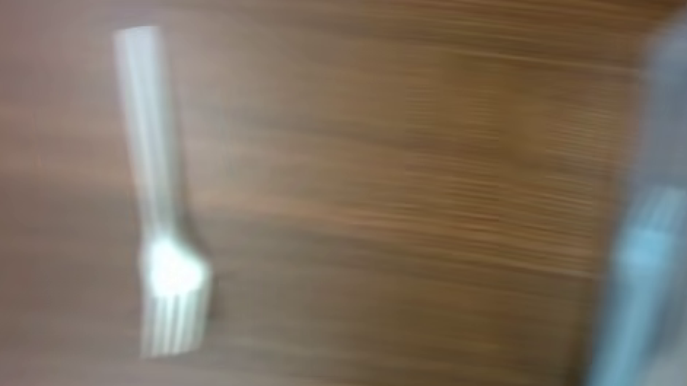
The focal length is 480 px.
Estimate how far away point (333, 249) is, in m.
0.254
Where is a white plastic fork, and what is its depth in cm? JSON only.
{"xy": [155, 195], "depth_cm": 25.1}
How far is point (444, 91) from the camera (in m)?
0.243
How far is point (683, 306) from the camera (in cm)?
25.5
